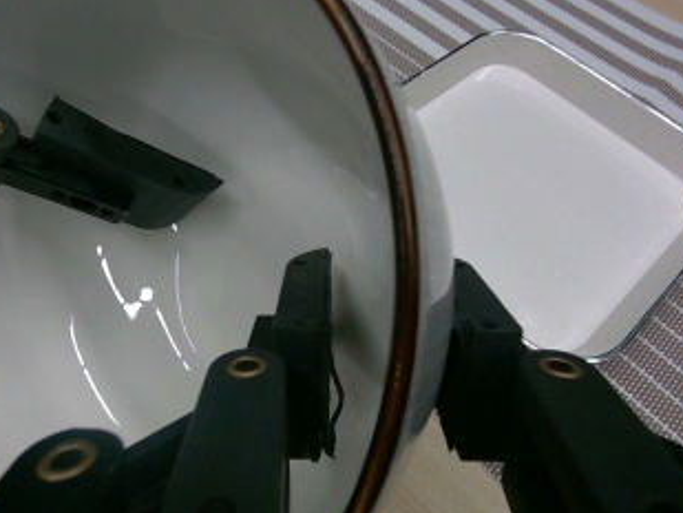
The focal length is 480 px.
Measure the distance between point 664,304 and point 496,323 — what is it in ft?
0.60

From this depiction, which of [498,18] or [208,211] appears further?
[498,18]

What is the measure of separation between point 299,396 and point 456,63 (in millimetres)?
238

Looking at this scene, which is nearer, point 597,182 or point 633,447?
point 633,447

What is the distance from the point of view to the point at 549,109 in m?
0.26

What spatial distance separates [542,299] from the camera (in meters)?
0.21

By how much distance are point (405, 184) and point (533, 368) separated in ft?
0.10

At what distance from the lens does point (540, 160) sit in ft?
0.81

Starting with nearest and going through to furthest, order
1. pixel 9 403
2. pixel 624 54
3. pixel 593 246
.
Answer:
pixel 9 403 → pixel 593 246 → pixel 624 54

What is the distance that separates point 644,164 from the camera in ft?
0.81

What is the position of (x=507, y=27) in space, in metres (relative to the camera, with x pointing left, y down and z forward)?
(-0.103, -0.142, 0.300)

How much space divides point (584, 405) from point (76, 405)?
14.8 cm

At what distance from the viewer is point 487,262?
215mm

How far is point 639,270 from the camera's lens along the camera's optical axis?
0.22 m

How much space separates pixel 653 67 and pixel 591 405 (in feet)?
1.01

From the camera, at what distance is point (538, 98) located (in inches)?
10.53

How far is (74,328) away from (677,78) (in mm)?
340

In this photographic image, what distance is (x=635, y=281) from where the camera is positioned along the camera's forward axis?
214mm

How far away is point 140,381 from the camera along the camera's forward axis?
158 mm

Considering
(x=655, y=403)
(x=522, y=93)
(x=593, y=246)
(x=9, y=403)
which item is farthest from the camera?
(x=522, y=93)

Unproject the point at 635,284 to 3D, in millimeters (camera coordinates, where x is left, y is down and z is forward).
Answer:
(-130, 12, 213)

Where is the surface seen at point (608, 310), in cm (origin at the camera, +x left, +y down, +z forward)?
(-11.5, 2.3, 20.7)

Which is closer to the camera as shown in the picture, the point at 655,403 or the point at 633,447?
the point at 633,447
